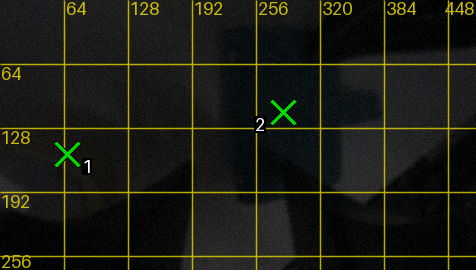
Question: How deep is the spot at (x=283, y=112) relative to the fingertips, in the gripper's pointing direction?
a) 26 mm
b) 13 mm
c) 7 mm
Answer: a)

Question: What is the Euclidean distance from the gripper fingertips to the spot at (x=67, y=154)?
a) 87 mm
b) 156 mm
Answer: a)

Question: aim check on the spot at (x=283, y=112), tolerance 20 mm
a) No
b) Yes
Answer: a)

